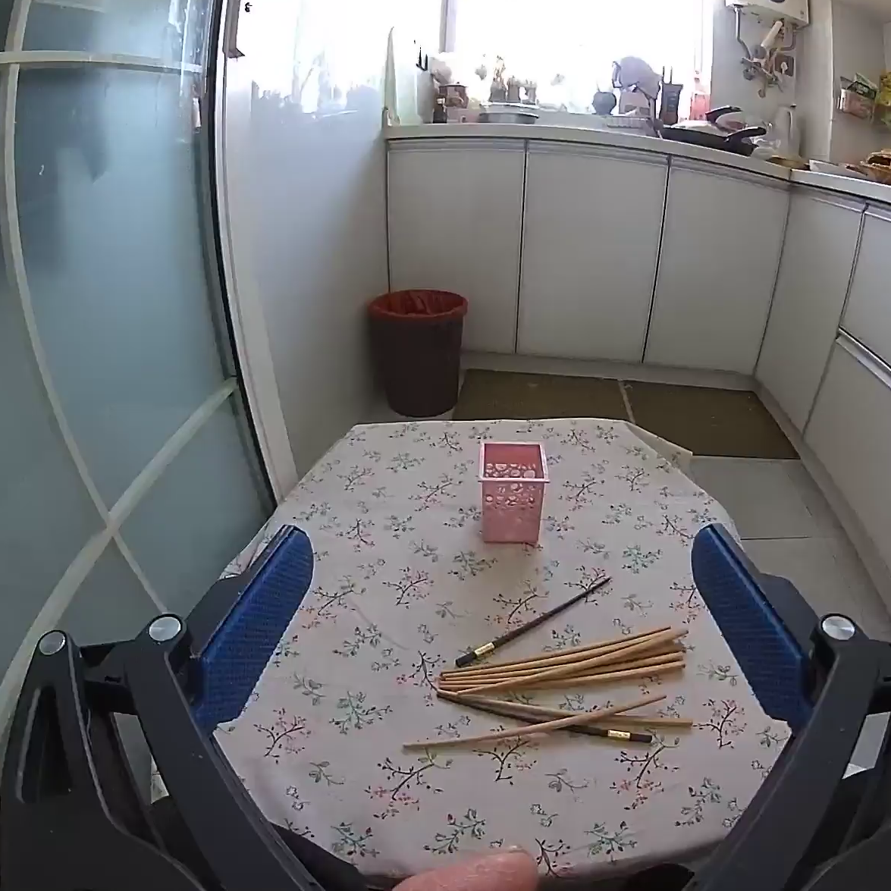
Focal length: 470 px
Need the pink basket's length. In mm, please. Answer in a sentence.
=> It's about 120 millimeters long.
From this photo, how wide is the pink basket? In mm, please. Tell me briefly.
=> 68 millimeters
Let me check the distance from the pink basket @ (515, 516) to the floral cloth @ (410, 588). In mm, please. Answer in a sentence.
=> That's roughly 145 millimeters.
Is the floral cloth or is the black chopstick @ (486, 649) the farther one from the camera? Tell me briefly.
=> The floral cloth, by depth.
